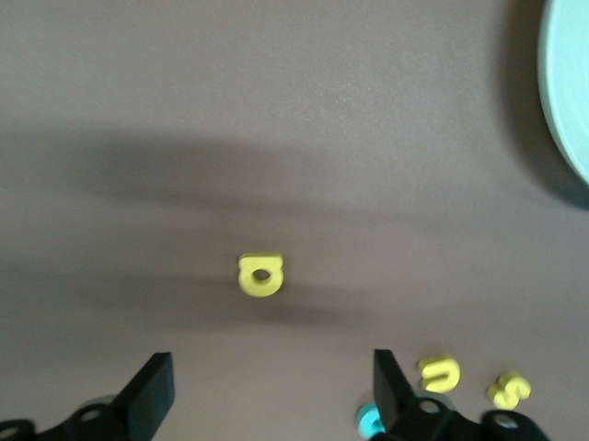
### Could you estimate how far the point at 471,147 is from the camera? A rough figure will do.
20 centimeters

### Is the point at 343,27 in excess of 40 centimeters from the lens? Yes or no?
no

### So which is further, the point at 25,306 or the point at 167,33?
the point at 25,306

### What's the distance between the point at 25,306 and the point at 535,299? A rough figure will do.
32 centimeters

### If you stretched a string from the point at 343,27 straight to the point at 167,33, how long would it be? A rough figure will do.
9 centimeters

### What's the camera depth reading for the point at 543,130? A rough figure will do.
20 centimeters

